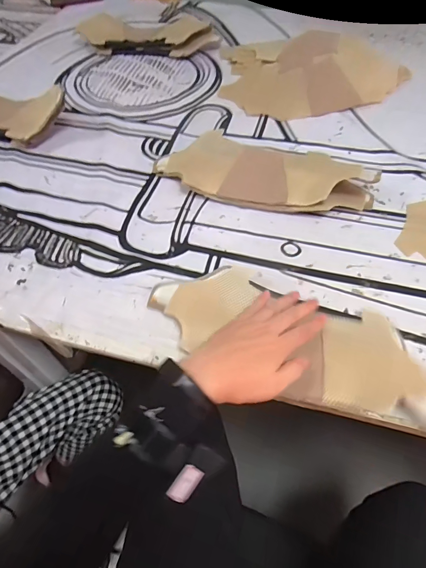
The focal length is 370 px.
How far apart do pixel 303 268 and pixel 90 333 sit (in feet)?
1.01

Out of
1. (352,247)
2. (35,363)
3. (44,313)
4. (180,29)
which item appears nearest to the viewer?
(44,313)

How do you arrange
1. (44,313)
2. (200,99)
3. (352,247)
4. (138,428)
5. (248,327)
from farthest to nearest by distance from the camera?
1. (200,99)
2. (352,247)
3. (44,313)
4. (248,327)
5. (138,428)

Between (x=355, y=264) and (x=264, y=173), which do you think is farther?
(x=264, y=173)

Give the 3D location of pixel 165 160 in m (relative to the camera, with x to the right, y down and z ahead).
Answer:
(-0.084, -0.219, 0.648)

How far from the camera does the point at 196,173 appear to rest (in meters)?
0.61

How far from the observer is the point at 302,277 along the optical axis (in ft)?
1.69

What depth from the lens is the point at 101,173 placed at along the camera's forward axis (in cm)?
66.7

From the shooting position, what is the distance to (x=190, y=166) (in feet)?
2.01

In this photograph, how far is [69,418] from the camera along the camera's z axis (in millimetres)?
709

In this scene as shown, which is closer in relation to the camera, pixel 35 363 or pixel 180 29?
pixel 35 363

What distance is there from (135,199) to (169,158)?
0.10 meters

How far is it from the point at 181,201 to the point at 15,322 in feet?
1.02

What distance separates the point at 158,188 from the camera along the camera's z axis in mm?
634

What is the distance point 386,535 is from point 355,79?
0.82 m

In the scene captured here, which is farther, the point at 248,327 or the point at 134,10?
the point at 134,10

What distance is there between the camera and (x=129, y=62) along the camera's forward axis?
90.5 cm

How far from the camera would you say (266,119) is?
2.435ft

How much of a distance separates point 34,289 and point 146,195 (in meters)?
0.24

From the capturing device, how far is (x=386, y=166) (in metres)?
0.64

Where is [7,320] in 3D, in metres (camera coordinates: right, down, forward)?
(-0.276, 0.049, 0.490)

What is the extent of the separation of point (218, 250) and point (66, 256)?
22.9 cm

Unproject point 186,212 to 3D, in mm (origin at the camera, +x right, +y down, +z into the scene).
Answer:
(-43, -117, 600)
